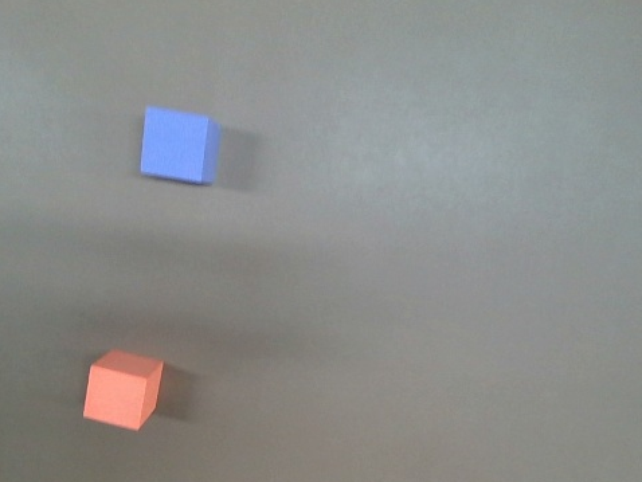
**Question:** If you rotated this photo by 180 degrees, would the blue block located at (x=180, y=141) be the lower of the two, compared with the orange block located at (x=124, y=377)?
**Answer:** Yes

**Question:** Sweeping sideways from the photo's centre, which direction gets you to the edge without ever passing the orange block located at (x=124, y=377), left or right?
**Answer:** Right

